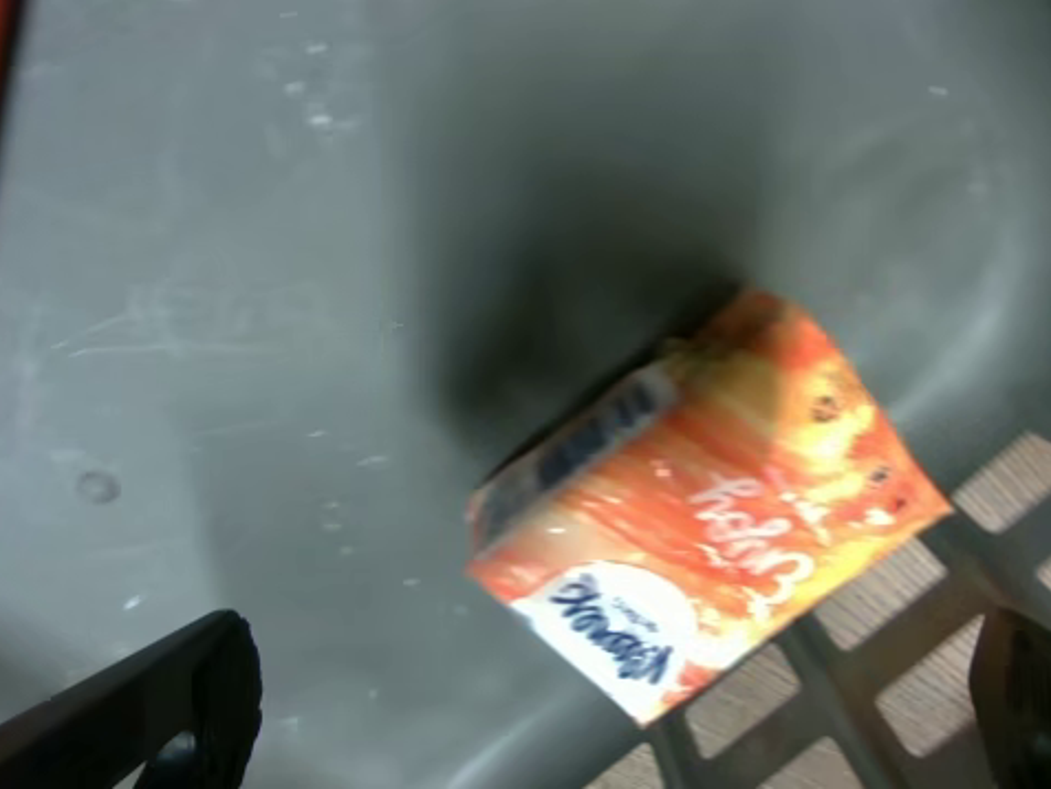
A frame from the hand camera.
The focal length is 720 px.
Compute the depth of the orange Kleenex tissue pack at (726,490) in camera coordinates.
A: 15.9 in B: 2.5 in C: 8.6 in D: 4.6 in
D
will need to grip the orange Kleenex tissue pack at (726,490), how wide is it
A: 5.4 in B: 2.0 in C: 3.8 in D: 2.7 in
D
